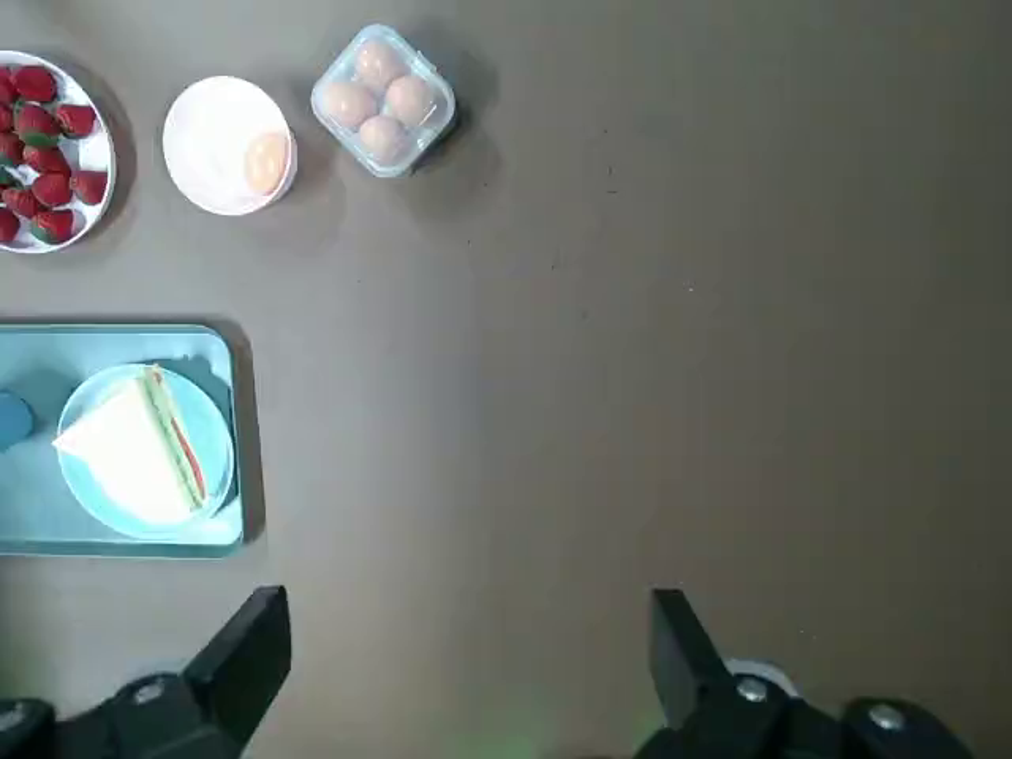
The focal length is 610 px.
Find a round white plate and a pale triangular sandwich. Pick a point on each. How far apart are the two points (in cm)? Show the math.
Round white plate: at (219, 114), depth ~ 56.0 cm
Pale triangular sandwich: at (132, 441), depth ~ 58.5 cm
Gap across the image ~ 31.9 cm
Depth gap = 58.5 - 56.0 = 2.5 cm
Straight-line distance = sqrt(gap across the image**2 + depth gap**2) = sqrt(31.9**2 + 2.5**2) = 32.0 cm
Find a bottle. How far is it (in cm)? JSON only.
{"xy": [16, 415], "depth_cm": 61.5}
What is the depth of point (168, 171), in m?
0.59
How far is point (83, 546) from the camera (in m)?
0.66
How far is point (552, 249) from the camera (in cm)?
58.4
